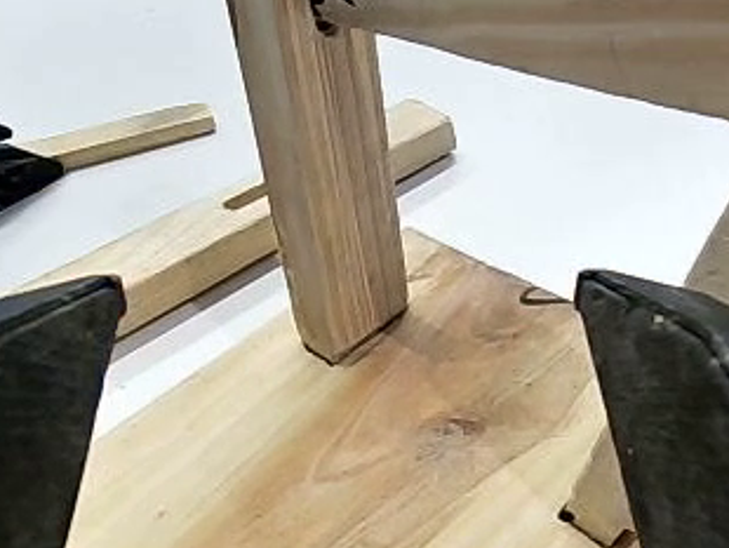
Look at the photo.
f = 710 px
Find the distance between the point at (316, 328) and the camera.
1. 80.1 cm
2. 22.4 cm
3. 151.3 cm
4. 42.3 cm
2
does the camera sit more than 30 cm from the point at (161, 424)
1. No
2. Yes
1
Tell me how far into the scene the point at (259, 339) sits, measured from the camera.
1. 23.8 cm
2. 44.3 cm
1
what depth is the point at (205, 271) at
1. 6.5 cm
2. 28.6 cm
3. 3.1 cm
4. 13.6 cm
2
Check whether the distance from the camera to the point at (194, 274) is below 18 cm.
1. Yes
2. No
2
